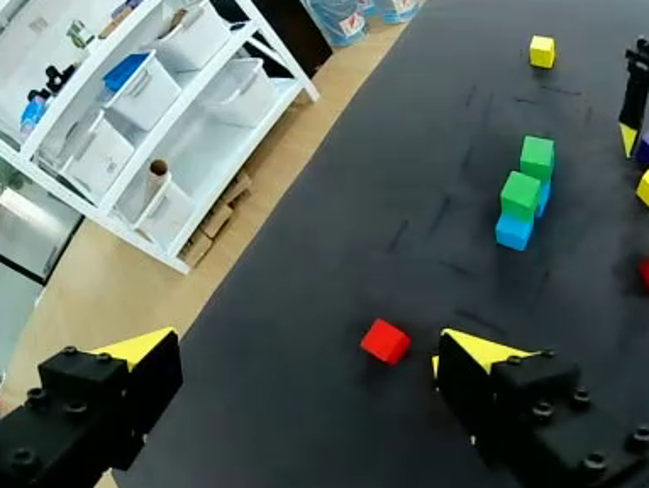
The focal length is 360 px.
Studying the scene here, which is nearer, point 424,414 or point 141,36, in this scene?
point 424,414

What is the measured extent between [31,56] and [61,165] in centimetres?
60.9

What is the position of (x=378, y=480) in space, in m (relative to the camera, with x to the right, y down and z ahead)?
(0.051, 0.217, 0.271)

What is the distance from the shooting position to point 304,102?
172.4 cm

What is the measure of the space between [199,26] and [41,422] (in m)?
1.515

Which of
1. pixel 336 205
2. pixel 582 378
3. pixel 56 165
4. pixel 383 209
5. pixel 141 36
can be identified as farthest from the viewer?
pixel 141 36

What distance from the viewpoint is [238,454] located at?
1.111ft

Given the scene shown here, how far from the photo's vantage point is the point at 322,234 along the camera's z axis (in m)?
0.427

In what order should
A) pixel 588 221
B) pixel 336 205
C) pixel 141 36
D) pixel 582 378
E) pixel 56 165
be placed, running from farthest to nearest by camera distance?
1. pixel 141 36
2. pixel 56 165
3. pixel 336 205
4. pixel 588 221
5. pixel 582 378

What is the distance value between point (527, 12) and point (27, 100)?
5.977 ft

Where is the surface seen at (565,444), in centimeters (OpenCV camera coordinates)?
(4.6, 3.9, 4.8)

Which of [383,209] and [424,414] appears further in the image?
[383,209]

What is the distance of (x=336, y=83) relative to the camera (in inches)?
65.81

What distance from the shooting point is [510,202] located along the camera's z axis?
276 millimetres

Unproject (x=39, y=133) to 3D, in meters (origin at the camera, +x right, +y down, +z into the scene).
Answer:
(-1.016, -0.367, 0.928)

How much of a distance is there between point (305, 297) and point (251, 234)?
1127 millimetres

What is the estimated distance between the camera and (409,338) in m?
0.323

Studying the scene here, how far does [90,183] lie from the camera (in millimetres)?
1134

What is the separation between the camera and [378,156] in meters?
0.438

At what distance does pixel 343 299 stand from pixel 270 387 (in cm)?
12.6

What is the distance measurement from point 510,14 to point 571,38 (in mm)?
123

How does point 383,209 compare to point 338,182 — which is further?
point 338,182

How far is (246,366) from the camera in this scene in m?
0.389
